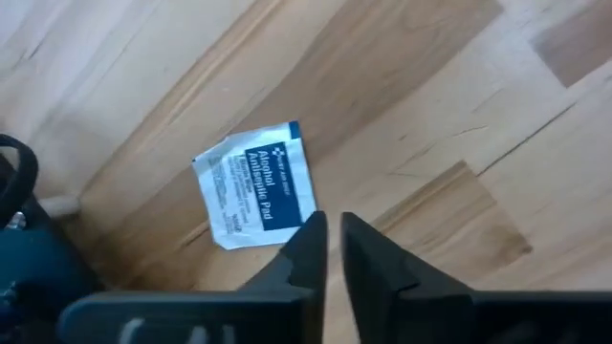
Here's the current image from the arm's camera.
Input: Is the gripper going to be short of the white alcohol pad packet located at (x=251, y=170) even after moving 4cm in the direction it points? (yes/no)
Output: No
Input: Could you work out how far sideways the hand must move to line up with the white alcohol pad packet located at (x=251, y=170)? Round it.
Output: Left: 3cm
